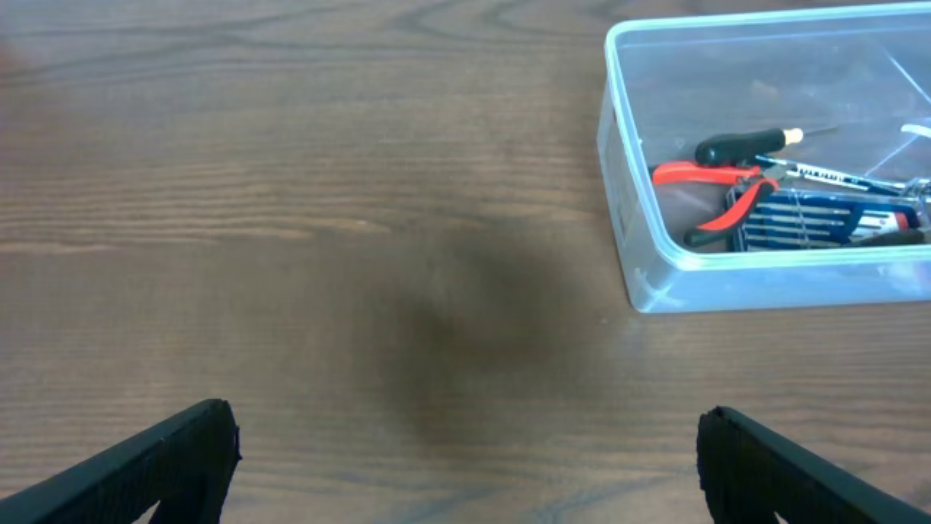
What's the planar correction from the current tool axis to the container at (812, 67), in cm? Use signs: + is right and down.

(+25.5, -5.0)

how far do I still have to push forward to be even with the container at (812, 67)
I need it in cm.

30.5

